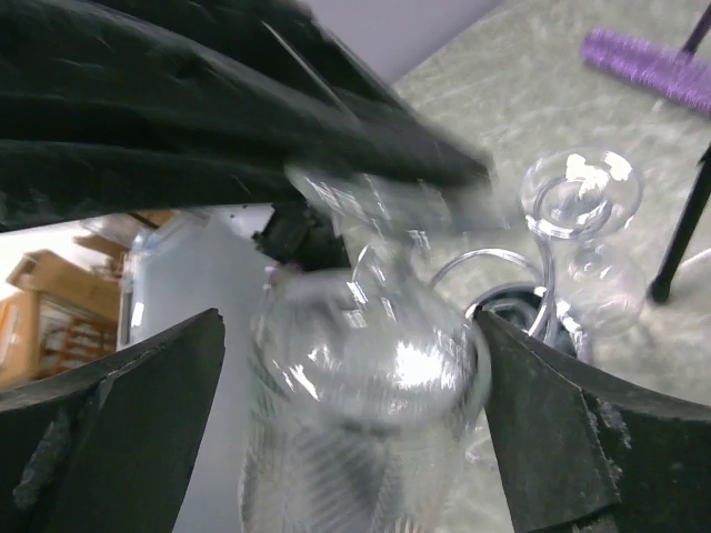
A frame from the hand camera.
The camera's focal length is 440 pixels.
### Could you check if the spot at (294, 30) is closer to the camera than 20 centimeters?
yes

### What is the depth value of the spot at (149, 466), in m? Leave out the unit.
0.098

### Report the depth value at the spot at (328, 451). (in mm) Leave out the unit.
102

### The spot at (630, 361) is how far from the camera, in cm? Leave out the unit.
41.9

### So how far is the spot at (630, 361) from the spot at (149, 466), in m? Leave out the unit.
0.446

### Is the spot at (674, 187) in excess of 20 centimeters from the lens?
yes

